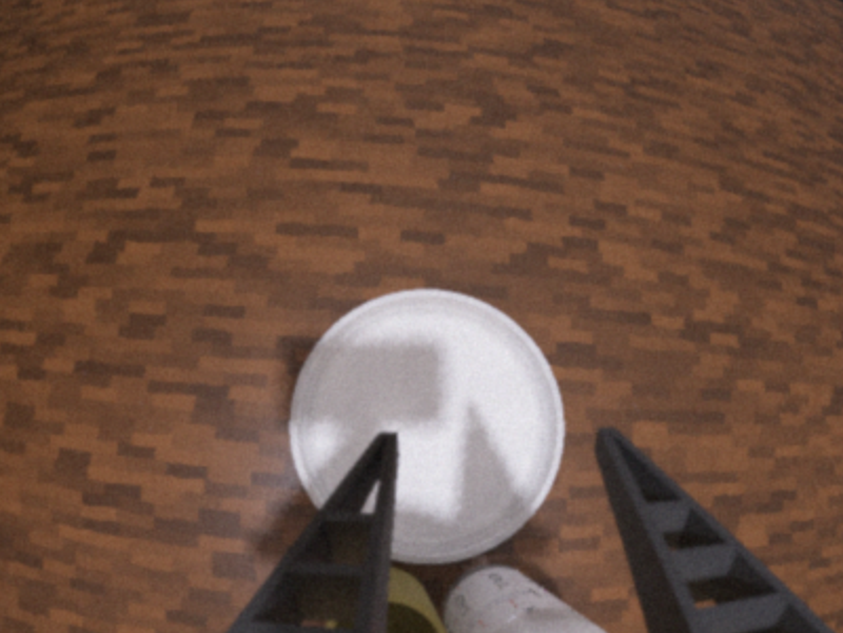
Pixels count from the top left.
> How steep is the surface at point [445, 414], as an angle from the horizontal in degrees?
0 degrees
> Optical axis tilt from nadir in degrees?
17 degrees
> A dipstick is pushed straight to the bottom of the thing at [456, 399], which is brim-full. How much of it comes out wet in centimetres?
1.5 cm
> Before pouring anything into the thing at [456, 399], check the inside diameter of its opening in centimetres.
17.0 cm
